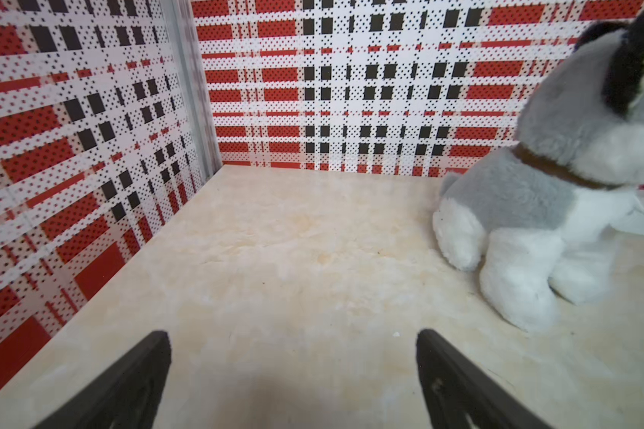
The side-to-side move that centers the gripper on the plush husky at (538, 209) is 8in right.
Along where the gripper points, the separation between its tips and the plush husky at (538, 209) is 5in.
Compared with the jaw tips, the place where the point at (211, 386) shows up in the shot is lower.
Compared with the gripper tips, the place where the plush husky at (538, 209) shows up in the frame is higher.
